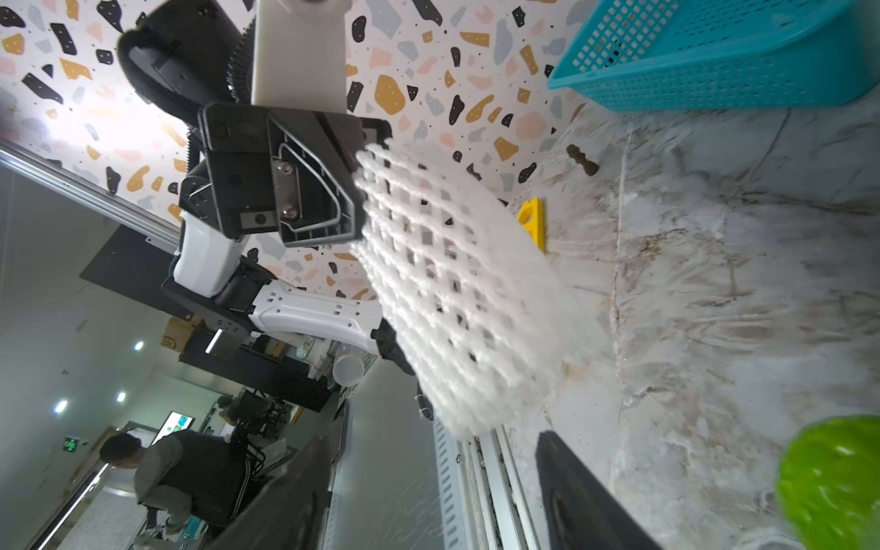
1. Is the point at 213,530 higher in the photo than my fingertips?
no
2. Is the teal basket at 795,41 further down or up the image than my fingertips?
up
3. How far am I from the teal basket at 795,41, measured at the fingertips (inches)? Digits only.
11.6
